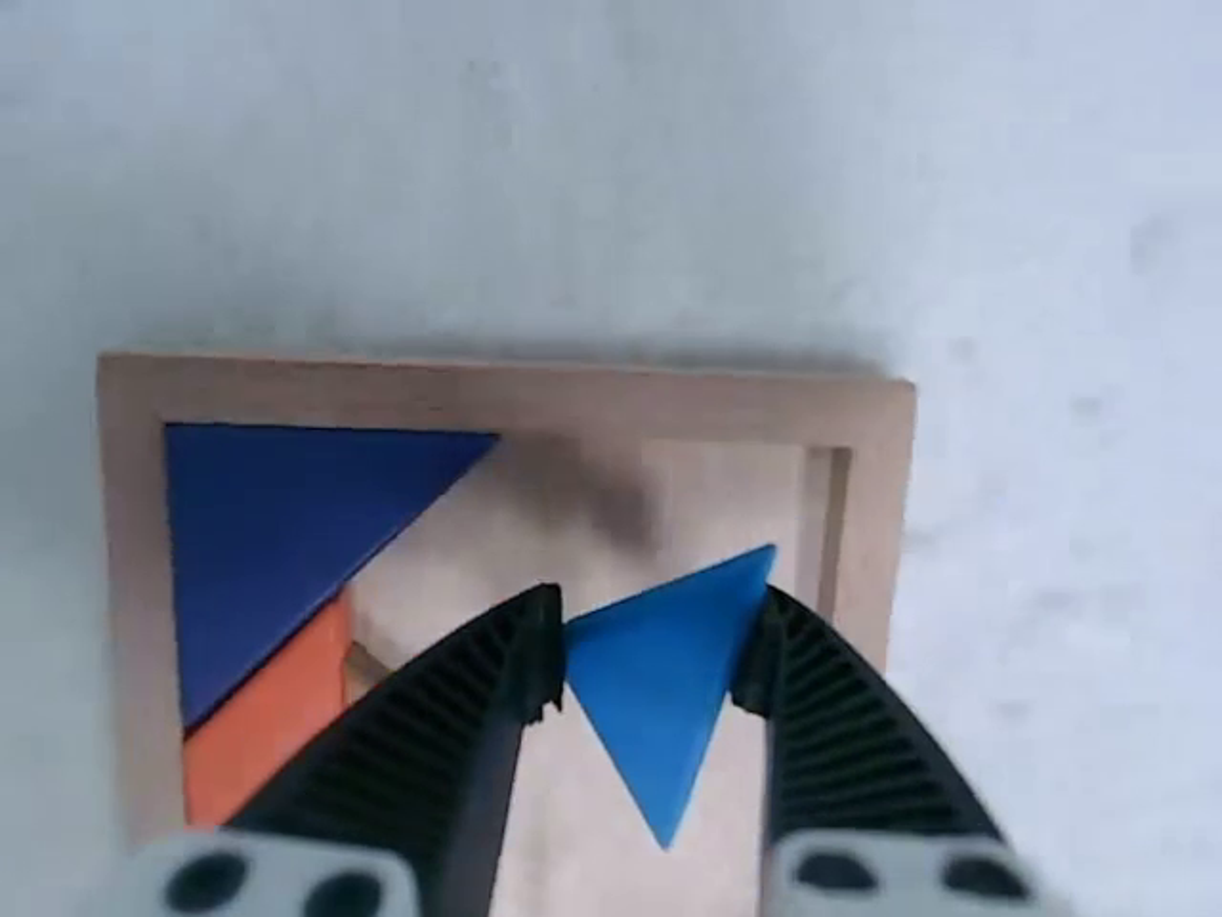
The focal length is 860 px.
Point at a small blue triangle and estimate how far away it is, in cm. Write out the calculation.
Pixel: (652, 660)
Opposite edges: (566, 640), (722, 698)
Apparent size = sqrt((722 - 566)^2 + (698 - 640)^2) = 166 px
True size: about 2.3 cm
Distance from the camera = focal length * true size / apparent size = 860 * 2.3 / 166 = 11.9 cm
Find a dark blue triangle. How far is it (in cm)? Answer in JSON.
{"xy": [281, 511], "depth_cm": 13.6}
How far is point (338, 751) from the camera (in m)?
0.09
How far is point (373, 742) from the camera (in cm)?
9.1
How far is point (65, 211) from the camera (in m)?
0.13
